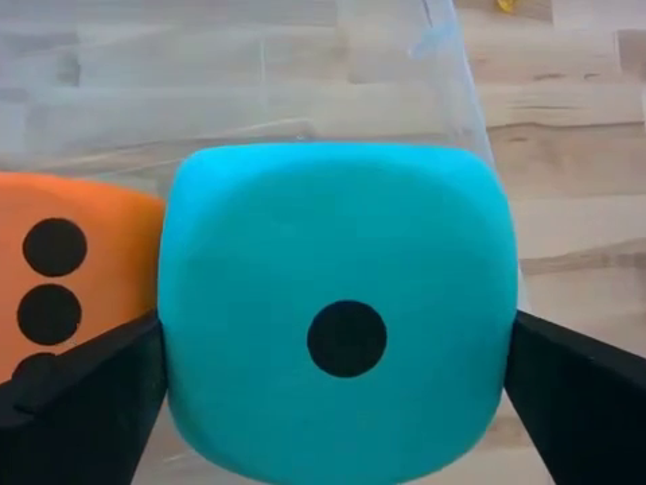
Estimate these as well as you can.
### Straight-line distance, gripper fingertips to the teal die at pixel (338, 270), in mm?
roughly 23 mm

